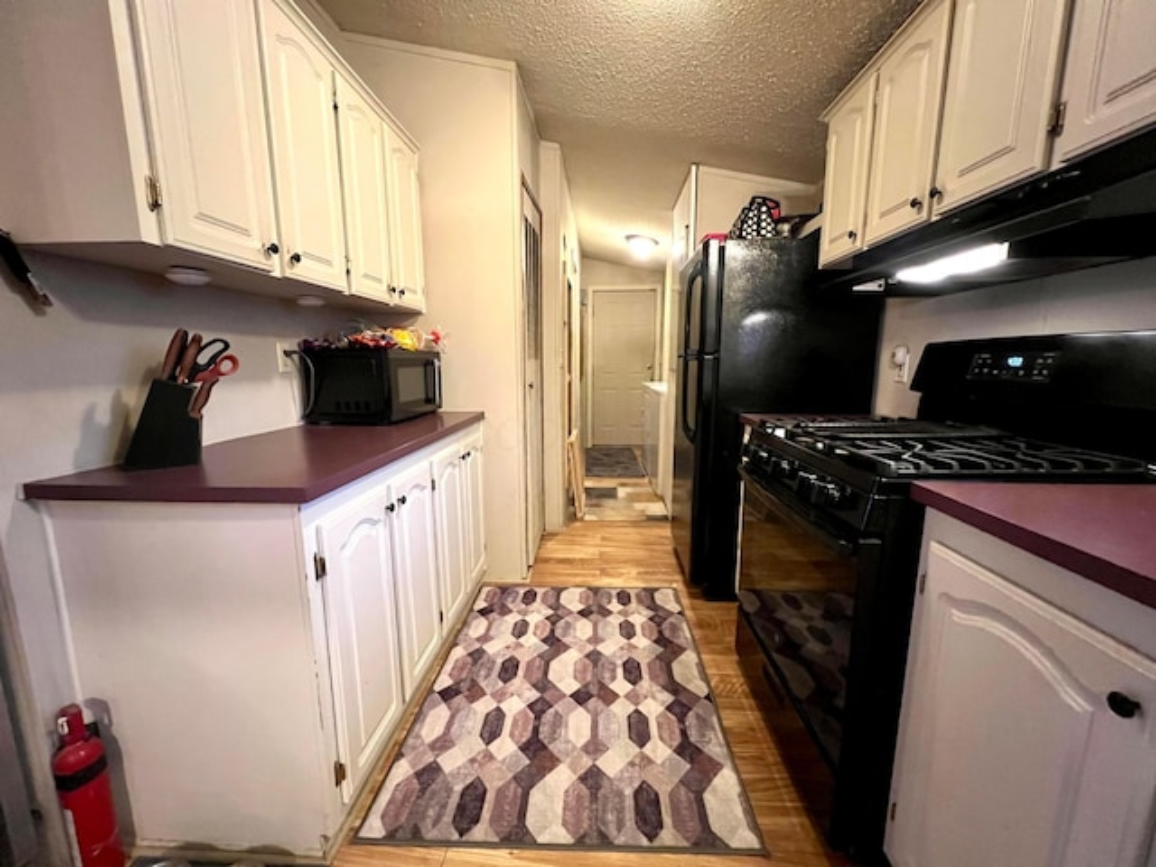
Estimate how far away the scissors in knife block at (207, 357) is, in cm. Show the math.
Edge pixels: (189, 367), (239, 367)
Actual span ~ 12.6 cm
Span in the image = 239 - 189 = 50 px
Focal length ~ 470 px
Depth = focal length * actual span / span in the image = 470 * 12.6 / 50 = 118.4 cm
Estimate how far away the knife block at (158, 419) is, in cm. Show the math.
Edge pixels: (160, 378), (160, 468)
Actual span ~ 21.8 cm
Span in the image = 468 - 378 = 90 px
Depth = focal length * actual span / span in the image = 470 * 21.8 / 90 = 113.8 cm
